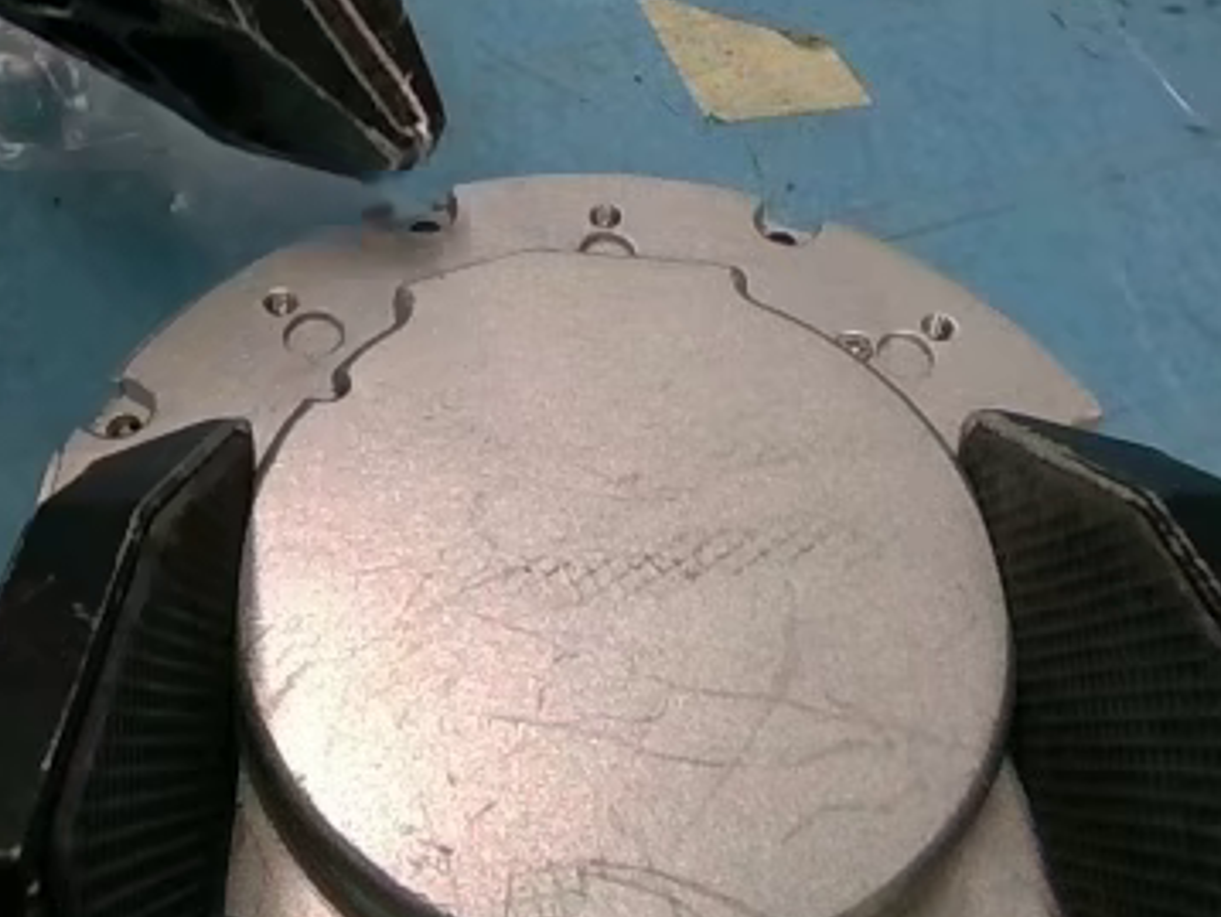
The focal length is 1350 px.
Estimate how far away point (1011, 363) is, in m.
0.12
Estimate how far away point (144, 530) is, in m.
0.08
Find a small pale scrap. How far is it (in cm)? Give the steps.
Pixel: (748, 69)
Endpoints: (670, 52), (868, 104)
Size in the image = √((868 - 670)² + (104 - 52)²) = 205 px
Physical size ≈ 2.9 cm
Depth = focal length · physical size / size in the image = 1350 · 2.9 / 205 = 19.1 cm
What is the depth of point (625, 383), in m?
0.10
